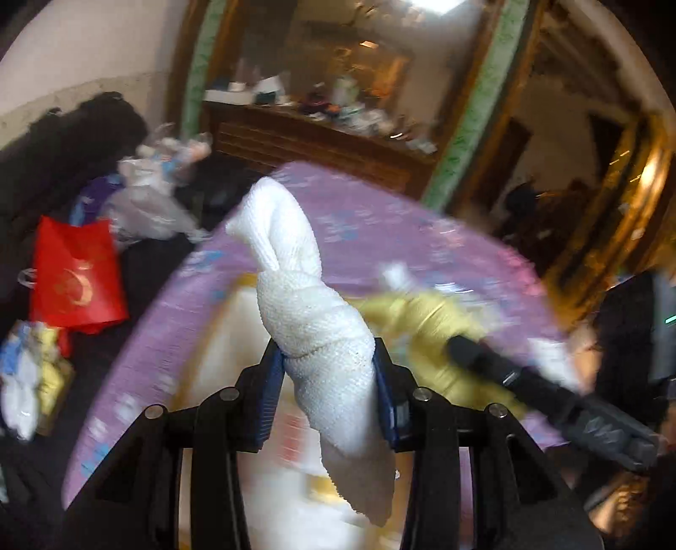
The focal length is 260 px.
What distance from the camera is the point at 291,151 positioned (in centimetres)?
109.3

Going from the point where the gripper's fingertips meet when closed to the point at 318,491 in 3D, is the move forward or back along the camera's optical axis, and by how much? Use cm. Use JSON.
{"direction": "forward", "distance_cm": 2.5}

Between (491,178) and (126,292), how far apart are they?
15.597ft

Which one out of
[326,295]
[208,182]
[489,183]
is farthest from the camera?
[489,183]

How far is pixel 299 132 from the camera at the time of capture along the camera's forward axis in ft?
3.399

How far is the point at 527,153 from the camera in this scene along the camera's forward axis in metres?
3.152

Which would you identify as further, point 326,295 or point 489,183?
point 489,183

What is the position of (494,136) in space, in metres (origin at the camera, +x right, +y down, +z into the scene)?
(0.841, -0.705, 0.956)

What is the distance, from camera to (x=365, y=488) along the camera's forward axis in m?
0.079

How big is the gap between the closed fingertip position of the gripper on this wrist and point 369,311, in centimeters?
6.4

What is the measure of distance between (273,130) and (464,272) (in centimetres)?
100.1

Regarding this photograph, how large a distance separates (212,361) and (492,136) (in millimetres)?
1441

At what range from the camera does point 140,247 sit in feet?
2.202

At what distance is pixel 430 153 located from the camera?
1078 mm

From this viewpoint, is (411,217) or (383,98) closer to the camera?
(411,217)

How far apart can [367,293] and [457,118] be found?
1120 mm

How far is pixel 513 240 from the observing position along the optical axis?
263.6 centimetres

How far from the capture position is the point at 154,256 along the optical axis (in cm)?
66.8

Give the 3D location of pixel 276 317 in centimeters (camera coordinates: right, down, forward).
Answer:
(-2.1, 1.7, 11.3)

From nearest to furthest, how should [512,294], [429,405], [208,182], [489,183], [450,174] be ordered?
1. [429,405]
2. [512,294]
3. [208,182]
4. [450,174]
5. [489,183]

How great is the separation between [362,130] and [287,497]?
1228 millimetres

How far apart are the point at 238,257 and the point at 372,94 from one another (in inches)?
46.55

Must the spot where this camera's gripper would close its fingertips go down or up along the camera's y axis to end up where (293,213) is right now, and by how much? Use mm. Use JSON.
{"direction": "up", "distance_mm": 70}

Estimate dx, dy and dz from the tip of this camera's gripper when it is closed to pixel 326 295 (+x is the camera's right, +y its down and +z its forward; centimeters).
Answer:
(0.1, -2.7, -1.2)

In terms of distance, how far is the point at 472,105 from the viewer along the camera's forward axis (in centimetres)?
95.0

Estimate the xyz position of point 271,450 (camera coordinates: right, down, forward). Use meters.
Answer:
(-0.044, 0.139, 0.175)
